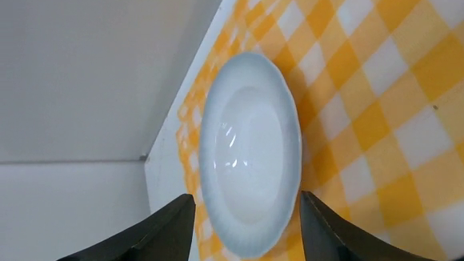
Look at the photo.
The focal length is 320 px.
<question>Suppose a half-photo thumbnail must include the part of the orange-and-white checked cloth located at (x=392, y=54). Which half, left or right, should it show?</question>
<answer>Right.</answer>
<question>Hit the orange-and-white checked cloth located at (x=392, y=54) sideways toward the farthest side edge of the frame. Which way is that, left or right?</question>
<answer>Left.</answer>
